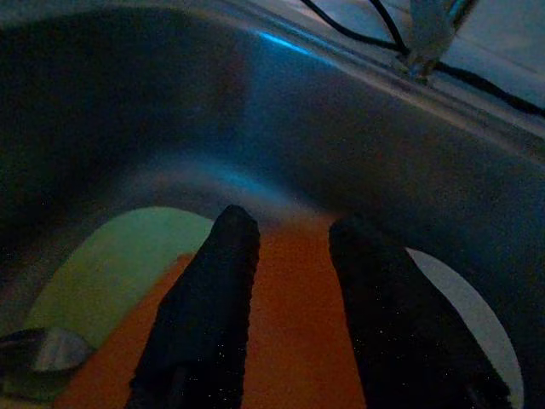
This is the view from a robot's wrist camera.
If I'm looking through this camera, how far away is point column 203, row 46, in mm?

Roughly 284 millimeters.

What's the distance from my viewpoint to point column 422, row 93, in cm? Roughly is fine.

About 30 centimeters from the camera.

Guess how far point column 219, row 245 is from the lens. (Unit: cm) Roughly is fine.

It's 8 centimeters away.

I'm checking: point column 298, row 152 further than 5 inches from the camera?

Yes.

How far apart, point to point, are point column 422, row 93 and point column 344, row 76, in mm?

Best guess: 73 millimeters.

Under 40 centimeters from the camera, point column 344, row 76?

Yes.

